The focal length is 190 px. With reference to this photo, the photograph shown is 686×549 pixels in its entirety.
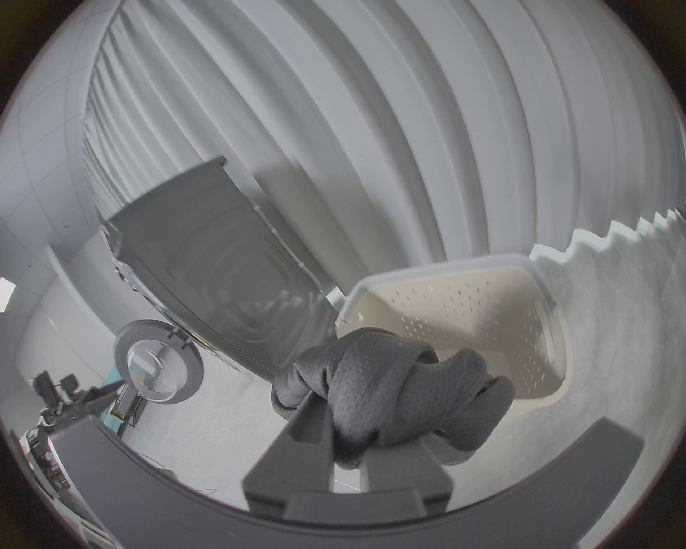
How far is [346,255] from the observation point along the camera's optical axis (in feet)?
2.854

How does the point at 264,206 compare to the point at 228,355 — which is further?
the point at 264,206

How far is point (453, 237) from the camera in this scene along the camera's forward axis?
0.627m

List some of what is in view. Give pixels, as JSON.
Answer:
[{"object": "bunched cloth", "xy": [388, 389]}]

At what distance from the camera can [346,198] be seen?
2.129ft

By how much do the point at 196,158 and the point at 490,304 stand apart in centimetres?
129.4

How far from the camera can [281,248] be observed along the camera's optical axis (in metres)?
0.617

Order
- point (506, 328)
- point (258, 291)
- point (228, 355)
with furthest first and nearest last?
point (258, 291)
point (228, 355)
point (506, 328)

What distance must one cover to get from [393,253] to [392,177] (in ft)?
1.189

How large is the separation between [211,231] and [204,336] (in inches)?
10.73

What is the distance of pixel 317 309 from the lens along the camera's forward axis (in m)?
0.709

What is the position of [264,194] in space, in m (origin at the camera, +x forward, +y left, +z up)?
(0.702, 0.330, 0.332)

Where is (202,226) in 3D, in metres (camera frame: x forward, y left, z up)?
(0.406, 0.369, 0.124)

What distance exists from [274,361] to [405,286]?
43.2 centimetres

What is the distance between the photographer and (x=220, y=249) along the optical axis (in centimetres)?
44.2

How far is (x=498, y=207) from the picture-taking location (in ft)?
1.629

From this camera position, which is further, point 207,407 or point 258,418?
point 207,407

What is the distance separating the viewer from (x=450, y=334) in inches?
17.84
